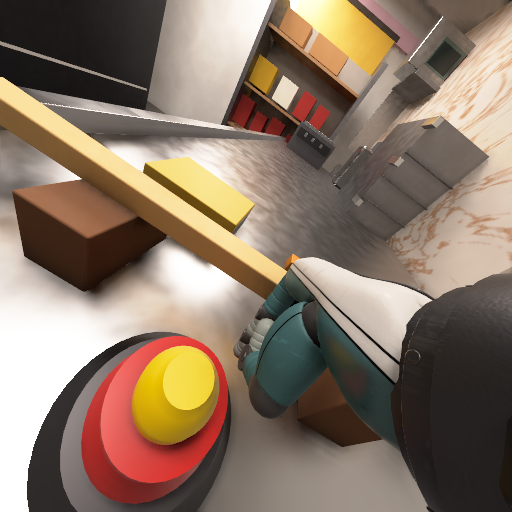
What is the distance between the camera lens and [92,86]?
230.5cm

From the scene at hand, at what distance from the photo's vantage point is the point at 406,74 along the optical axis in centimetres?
232.8

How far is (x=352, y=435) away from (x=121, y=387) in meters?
0.211

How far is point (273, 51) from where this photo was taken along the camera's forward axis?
8.946ft

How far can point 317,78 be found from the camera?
2.754m

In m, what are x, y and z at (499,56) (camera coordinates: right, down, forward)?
(1.865, -1.528, 1.493)

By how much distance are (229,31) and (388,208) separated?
3.924 meters

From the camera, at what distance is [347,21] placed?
267.9cm

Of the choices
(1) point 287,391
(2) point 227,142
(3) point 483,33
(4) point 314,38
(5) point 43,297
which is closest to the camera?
(1) point 287,391

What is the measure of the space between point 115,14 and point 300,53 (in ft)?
6.842

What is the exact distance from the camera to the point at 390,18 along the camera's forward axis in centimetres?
259.0

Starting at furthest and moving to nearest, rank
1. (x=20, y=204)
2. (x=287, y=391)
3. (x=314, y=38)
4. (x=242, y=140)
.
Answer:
1. (x=314, y=38)
2. (x=242, y=140)
3. (x=20, y=204)
4. (x=287, y=391)

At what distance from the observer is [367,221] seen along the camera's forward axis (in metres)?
1.332

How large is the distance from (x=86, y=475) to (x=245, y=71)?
349.6cm

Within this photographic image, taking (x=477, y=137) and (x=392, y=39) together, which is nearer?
(x=477, y=137)

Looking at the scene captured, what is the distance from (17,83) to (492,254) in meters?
3.603

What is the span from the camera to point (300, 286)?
4.23 inches

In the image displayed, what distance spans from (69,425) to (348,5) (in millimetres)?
4463

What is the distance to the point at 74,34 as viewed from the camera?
190.9cm

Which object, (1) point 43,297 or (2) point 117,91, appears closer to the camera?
(1) point 43,297

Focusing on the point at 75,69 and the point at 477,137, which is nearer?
the point at 477,137

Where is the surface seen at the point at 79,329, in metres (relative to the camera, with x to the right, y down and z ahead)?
(-0.144, 0.060, 0.159)

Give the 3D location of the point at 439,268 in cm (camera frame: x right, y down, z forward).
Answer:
(85.2, 5.8, 90.5)
